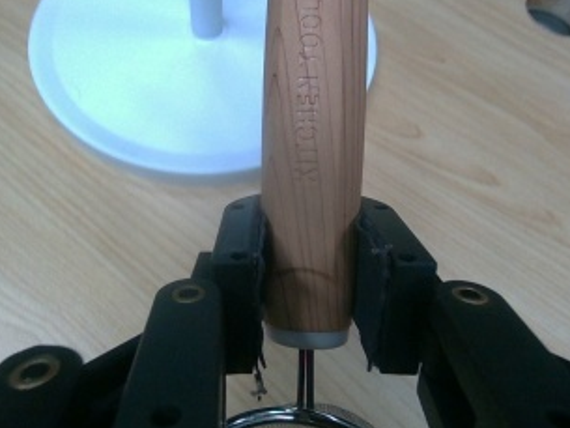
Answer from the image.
Am I right that pixel [271, 208] is closer to the camera than pixel [382, 64], or not? Answer yes or no.
=> yes
Between pixel [382, 64] and pixel [460, 150], how far is it? A rough figure will do.
=> 3 inches
Which has the larger distance to the camera, pixel [124, 15] or pixel [402, 318]?
=> pixel [124, 15]
I'd like the distance from the camera to pixel [460, 150]. A rough figure will do.
=> 10 inches
Camera-to-pixel [370, 410] range? A rough figure will do.
=> 7 inches
how far away is pixel [346, 273] from the camera in this shot
A rough figure will do.
=> 4 inches
